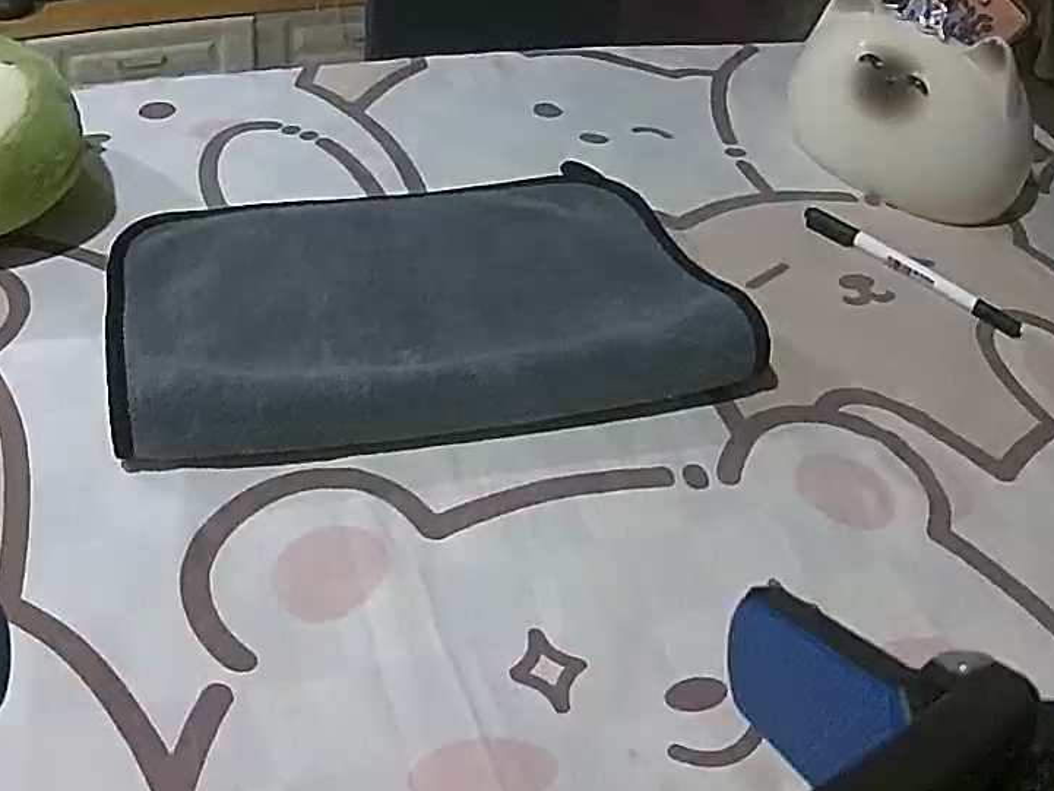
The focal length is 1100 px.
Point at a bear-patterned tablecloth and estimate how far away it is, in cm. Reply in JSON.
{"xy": [373, 589], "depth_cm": 40.2}
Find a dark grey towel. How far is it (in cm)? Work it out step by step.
Location: (423, 313)
Edge pixels: (104, 353), (720, 279)
Size in pixels = √((720 - 104)² + (353 - 279)²) = 620 px
Physical size ≈ 29.5 cm
Depth = focal length × physical size / size in pixels = 1100 × 29.5 / 620 = 52.3 cm
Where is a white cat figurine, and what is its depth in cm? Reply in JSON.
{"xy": [911, 130], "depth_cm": 59.3}
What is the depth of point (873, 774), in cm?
7.4
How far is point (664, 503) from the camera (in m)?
0.437
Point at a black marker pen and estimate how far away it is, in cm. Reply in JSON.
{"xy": [911, 269], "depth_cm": 56.9}
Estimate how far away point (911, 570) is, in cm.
40.5
